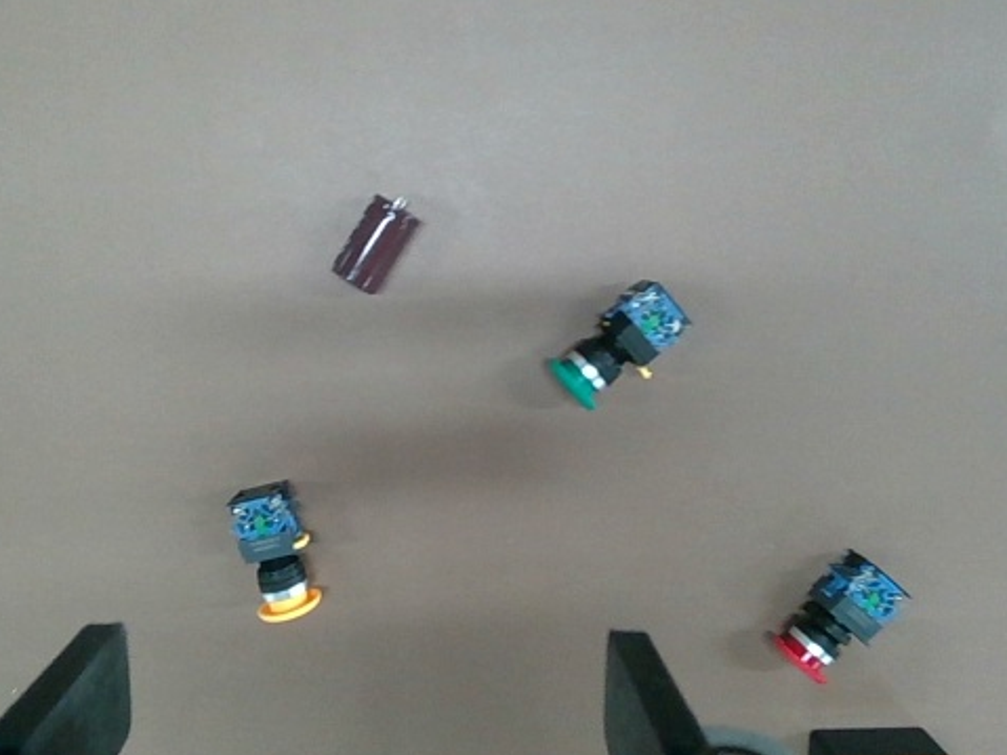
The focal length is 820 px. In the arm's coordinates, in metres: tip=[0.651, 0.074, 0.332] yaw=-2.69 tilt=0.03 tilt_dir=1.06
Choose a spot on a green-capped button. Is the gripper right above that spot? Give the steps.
Green-capped button: pixel (612, 348)
Spot straight below the gripper: (418, 375)
Gap right in the picture: about 0.112 m
Gap up in the picture: about 0.019 m
Picture right, in the arm's axes = (cos(yaw), sin(yaw)) = (cos(-2.69), sin(-2.69)) = (-0.900, -0.436)
Picture up, in the arm's axes = (-sin(yaw), cos(yaw)) = (0.436, -0.900)
Move = gap right * picture right + gap up * picture up = 0.112 * (-0.900, -0.436) + 0.019 * (0.436, -0.900) = (-0.093, -0.066) m
Goal = tip + move = (0.651, 0.074) + (-0.093, -0.066) = (0.558, 0.008) m
Distance to move = sqrt((-0.093)^2 + (-0.066)^2) = 0.114 m
Lined up (within 0.02 m)? 0.114 >= 0.02, so no
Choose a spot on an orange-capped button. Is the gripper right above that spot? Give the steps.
Orange-capped button: pixel (276, 556)
Spot straight below the gripper: (418, 375)
Gap right in the picture: about -0.085 m
Gap up in the picture: about -0.103 m
Picture right, in the arm's axes = (cos(yaw), sin(yaw)) = (cos(-2.69), sin(-2.69)) = (-0.900, -0.436)
Picture up, in the arm's axes = (-sin(yaw), cos(yaw)) = (0.436, -0.900)
Move = gap right * picture right + gap up * picture up = -0.085 * (-0.900, -0.436) + (-0.103) * (0.436, -0.900) = (0.032, 0.130) m
Goal = tip + move = (0.651, 0.074) + (0.032, 0.130) = (0.683, 0.204) m
Distance to move = sqrt(0.032^2 + 0.130^2) = 0.134 m
Lined up (within 0.02 m)? 0.134 >= 0.02, so no
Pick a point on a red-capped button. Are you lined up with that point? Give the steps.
Red-capped button: pixel (841, 613)
Spot straight below the gripper: (418, 375)
Gap right in the picture: about 0.254 m
Gap up in the picture: about -0.143 m
Picture right, in the arm's axes = (cos(yaw), sin(yaw)) = (cos(-2.69), sin(-2.69)) = (-0.900, -0.436)
Picture up, in the arm's axes = (-sin(yaw), cos(yaw)) = (0.436, -0.900)
Move = gap right * picture right + gap up * picture up = 0.254 * (-0.900, -0.436) + (-0.143) * (0.436, -0.900) = (-0.291, 0.018) m
Goal = tip + move = (0.651, 0.074) + (-0.291, 0.018) = (0.360, 0.092) m
Distance to move = sqrt((-0.291)^2 + 0.018^2) = 0.292 m
Lined up (within 0.02 m)? 0.292 >= 0.02, so no
